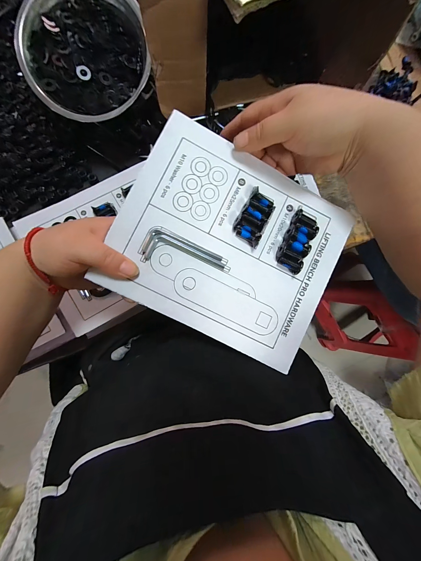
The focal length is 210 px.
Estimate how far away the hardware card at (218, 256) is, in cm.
22.1
